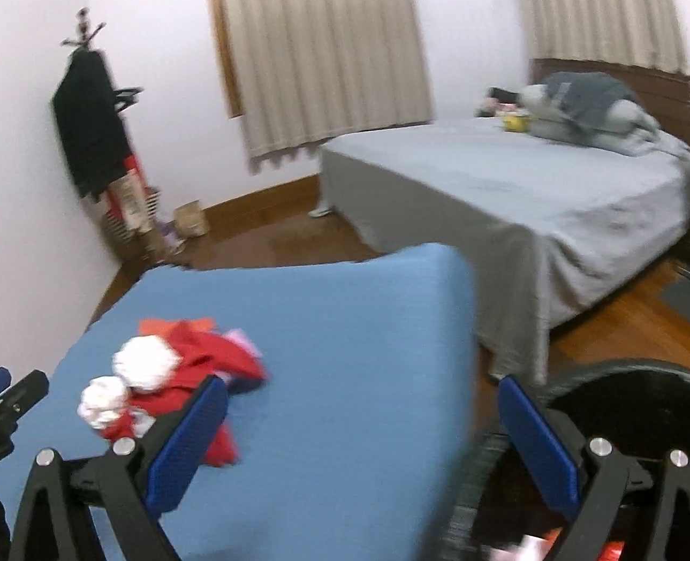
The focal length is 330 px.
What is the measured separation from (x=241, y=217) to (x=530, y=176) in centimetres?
214.7

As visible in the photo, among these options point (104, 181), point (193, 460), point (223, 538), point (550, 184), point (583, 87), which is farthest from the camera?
point (104, 181)

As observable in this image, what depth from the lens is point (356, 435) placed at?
0.782ft

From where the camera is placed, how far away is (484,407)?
2.468ft

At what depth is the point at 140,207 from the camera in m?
1.500

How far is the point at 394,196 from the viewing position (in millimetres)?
1213

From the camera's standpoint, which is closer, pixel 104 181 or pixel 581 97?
pixel 581 97

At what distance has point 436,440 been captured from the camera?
0.221 meters

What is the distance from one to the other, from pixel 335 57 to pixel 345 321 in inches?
95.86

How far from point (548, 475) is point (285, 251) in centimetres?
179.6

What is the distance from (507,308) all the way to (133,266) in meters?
2.043

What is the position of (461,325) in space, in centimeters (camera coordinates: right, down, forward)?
(13.4, 5.1, 36.0)

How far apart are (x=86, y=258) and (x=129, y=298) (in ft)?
4.049

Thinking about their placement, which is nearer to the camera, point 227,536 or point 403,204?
point 227,536

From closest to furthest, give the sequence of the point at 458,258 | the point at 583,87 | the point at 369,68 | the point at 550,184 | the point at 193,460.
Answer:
the point at 193,460 → the point at 458,258 → the point at 550,184 → the point at 583,87 → the point at 369,68

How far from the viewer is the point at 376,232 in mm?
1522

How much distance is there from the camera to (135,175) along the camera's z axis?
57.12 inches

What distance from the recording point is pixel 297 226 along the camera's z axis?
6.787 feet

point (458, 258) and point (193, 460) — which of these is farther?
point (458, 258)

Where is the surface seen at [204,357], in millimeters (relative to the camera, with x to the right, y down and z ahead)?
(-119, 64, 252)

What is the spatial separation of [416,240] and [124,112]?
2.285 m

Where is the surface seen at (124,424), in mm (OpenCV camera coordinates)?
(-214, 135, 240)

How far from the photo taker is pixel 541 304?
25.40 inches
